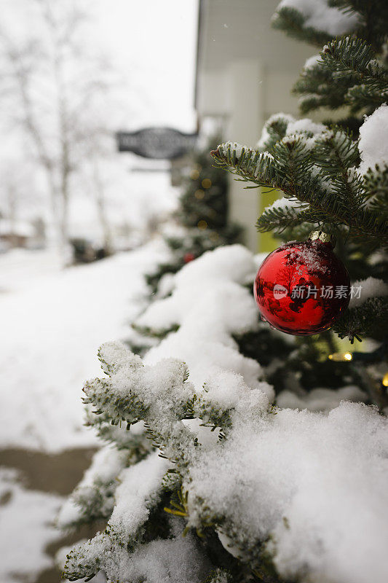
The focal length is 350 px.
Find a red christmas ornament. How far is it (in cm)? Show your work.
Position in the image: (303, 286)
Opposite edges: (279, 329), (330, 235)
Apparent size = sqrt((330 - 279)^2 + (329 - 235)^2) = 107 px
Actual size: about 8.5 cm
Distance = focal length * actual size / apparent size = 350 * 8.5 / 107 = 27.8 cm
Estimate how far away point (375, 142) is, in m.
0.262
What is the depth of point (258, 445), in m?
0.269
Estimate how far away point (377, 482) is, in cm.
24.6
